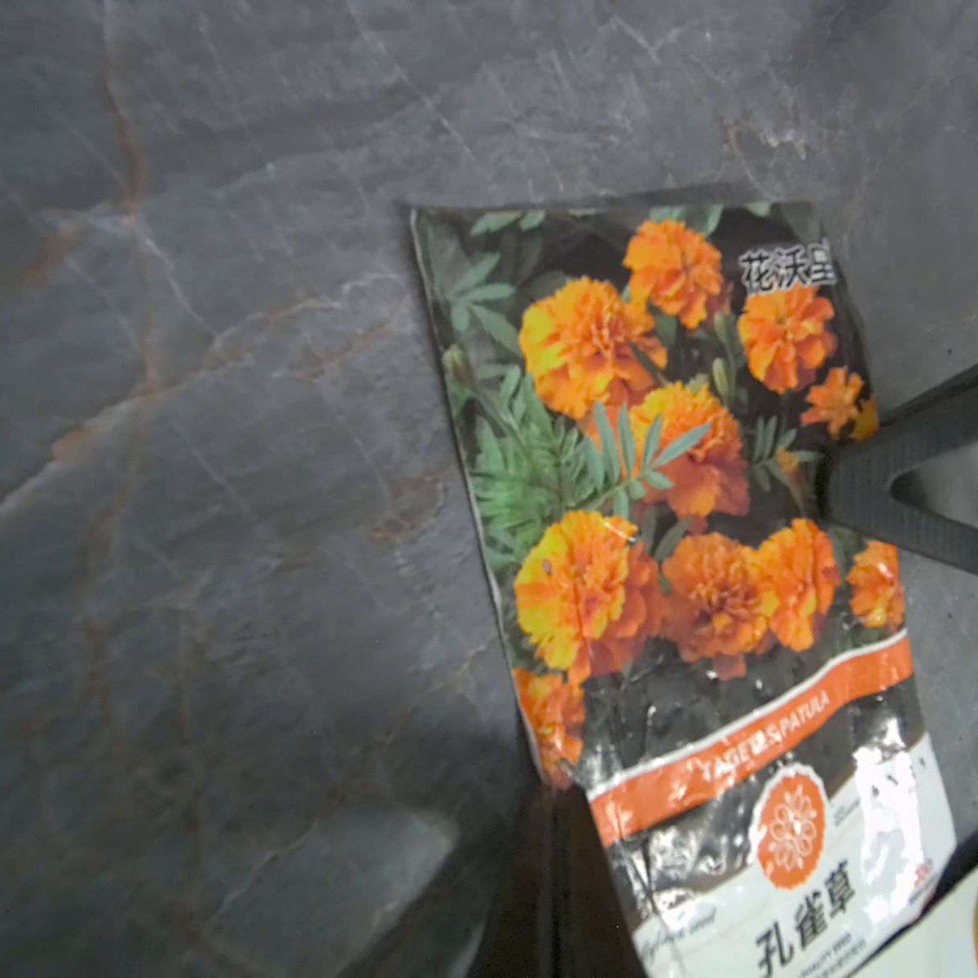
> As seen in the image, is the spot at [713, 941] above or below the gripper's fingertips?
Below
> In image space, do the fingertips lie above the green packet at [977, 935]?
Yes
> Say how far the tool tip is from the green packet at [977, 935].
About 0.165 meters
